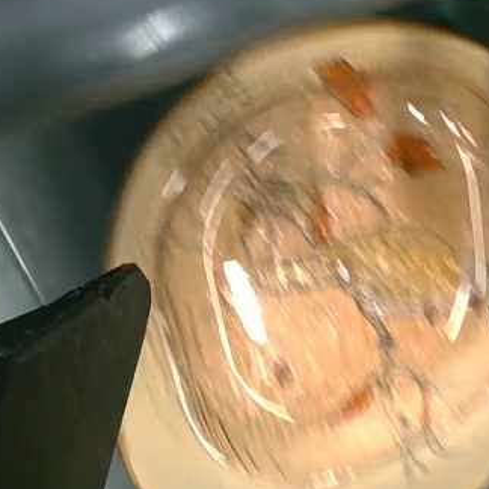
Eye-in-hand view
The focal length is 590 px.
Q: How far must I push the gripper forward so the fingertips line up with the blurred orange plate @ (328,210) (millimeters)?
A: 52 millimeters
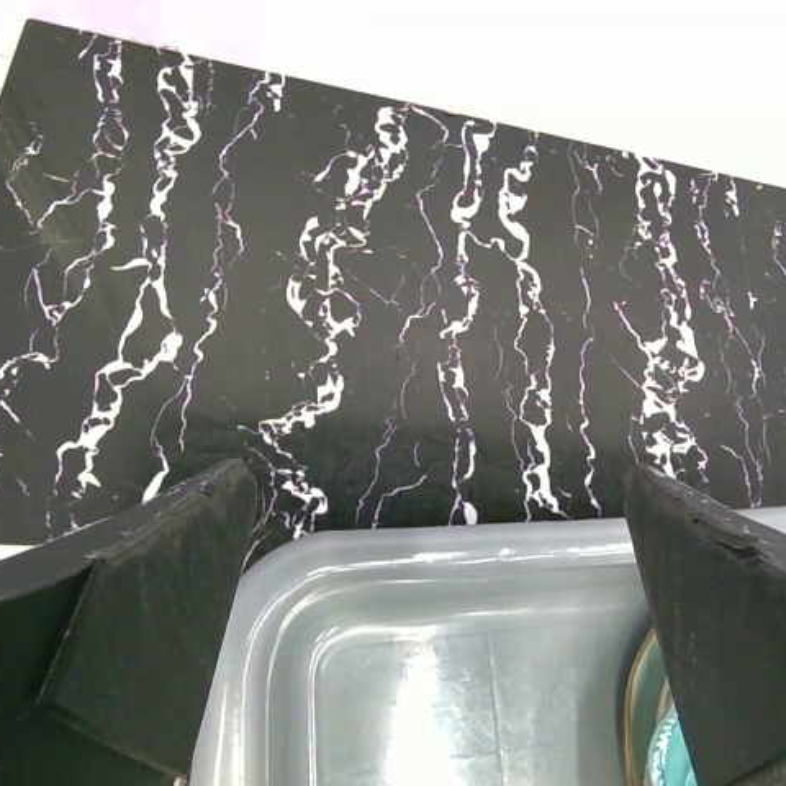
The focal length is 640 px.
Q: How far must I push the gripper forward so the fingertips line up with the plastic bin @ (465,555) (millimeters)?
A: 41 millimeters
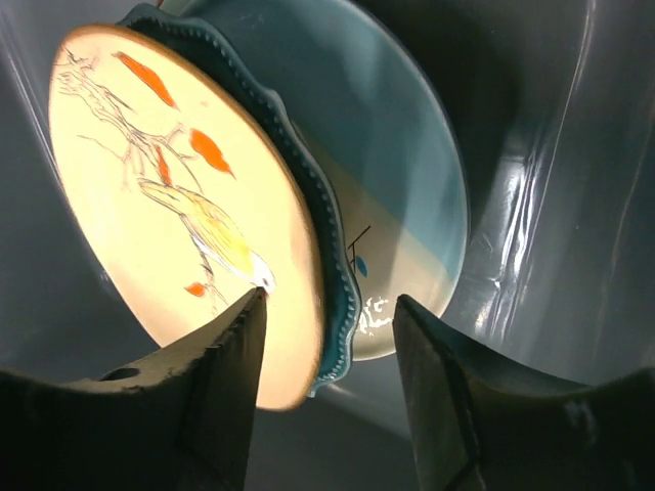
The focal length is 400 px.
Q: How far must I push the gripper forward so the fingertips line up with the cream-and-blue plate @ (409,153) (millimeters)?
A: 56 millimeters
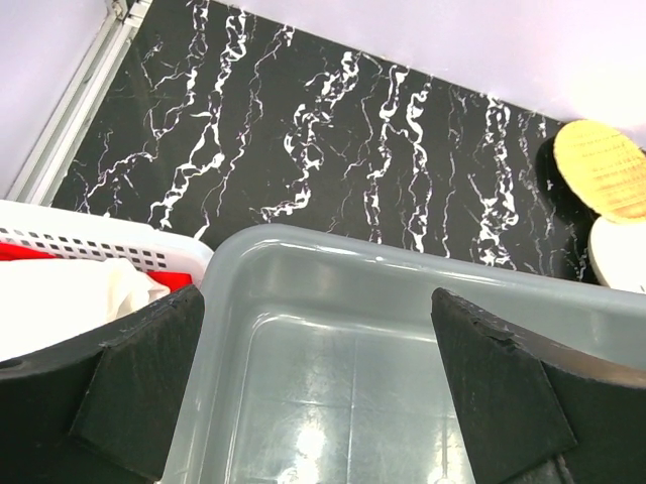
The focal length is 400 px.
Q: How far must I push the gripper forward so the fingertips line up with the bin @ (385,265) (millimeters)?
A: 100 millimeters
